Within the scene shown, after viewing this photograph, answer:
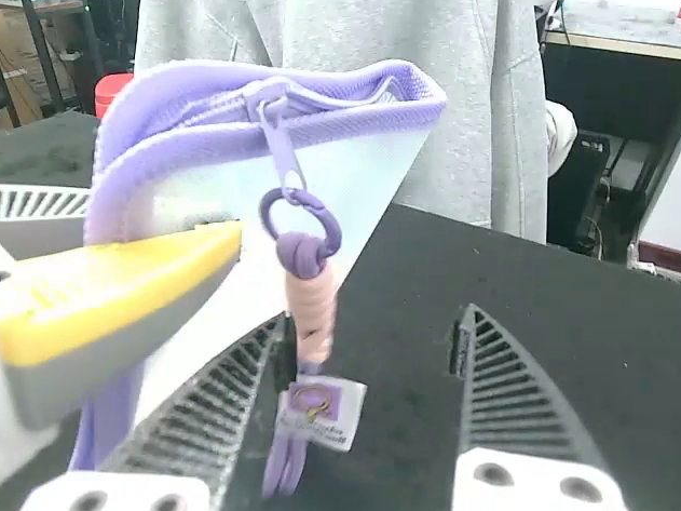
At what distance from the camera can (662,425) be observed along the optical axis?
0.291 metres

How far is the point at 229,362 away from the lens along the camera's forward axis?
0.369 feet

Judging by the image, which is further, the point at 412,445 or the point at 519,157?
the point at 519,157

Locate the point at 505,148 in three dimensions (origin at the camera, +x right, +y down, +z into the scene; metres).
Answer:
(0.186, -0.120, 0.552)

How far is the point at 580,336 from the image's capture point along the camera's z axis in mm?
348

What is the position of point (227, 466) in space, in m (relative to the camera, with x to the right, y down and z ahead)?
(-0.019, 0.036, 0.083)

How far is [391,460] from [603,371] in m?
0.158

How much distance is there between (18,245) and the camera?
0.417ft

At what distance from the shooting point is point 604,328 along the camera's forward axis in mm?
355

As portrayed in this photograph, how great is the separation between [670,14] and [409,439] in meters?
1.693

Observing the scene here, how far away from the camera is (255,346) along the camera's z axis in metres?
0.120

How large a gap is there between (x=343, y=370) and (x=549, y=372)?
134 mm

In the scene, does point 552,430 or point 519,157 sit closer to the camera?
point 552,430

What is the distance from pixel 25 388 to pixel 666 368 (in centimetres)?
36.6

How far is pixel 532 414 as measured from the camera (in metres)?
0.095

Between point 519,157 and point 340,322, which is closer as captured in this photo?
point 340,322

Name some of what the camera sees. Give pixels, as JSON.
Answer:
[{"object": "small tag", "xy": [313, 414]}]

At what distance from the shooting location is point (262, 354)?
4.60 inches
